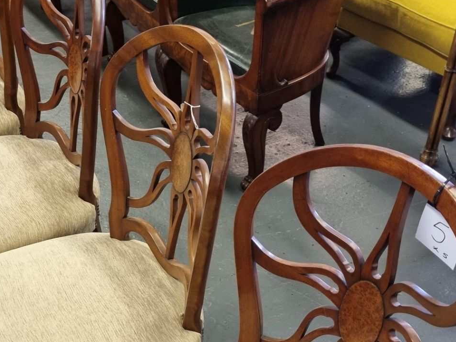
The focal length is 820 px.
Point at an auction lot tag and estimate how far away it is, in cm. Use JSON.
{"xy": [438, 236], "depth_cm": 99.6}
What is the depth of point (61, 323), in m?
1.383
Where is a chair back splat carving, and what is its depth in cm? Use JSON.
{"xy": [373, 316], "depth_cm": 107.7}
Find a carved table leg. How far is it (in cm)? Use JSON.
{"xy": [455, 69], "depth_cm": 223.9}
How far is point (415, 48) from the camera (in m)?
2.410
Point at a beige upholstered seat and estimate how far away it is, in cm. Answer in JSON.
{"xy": [76, 325], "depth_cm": 137.9}
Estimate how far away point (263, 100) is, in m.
2.139
